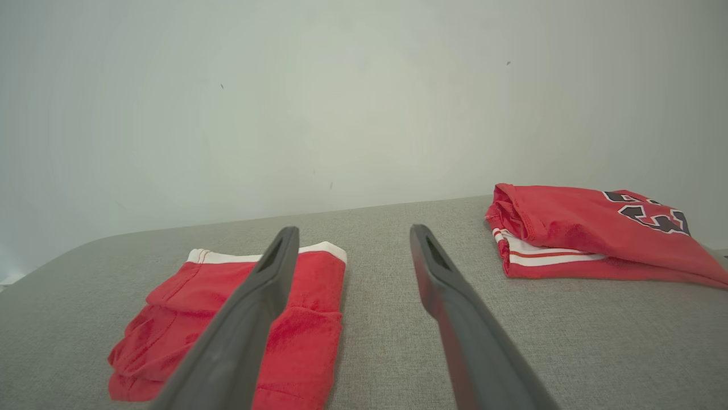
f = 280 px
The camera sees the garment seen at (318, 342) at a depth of 0.21 meters.
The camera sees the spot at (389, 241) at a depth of 0.36 meters.
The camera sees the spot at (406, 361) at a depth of 0.22 meters.
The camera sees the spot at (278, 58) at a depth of 0.54 meters.
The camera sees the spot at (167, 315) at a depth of 0.22 meters.
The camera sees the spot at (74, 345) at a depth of 0.28 meters.
